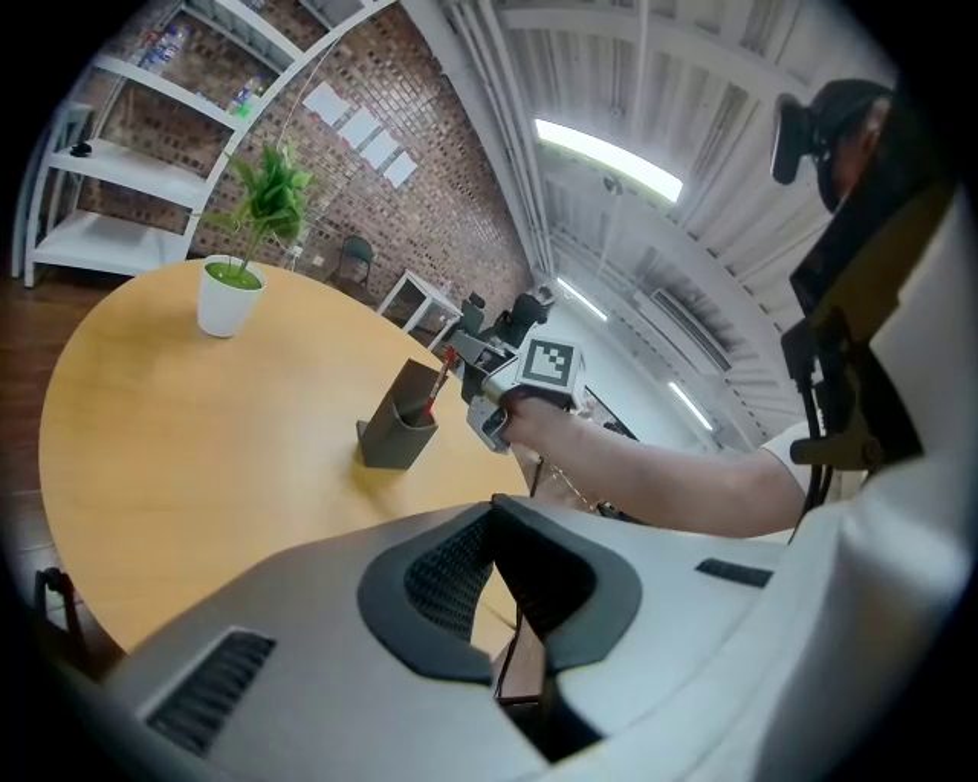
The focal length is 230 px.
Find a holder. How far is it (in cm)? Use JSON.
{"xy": [398, 436], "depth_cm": 28.9}
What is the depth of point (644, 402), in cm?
369.6
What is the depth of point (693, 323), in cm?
203.4
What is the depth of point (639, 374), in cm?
370.5
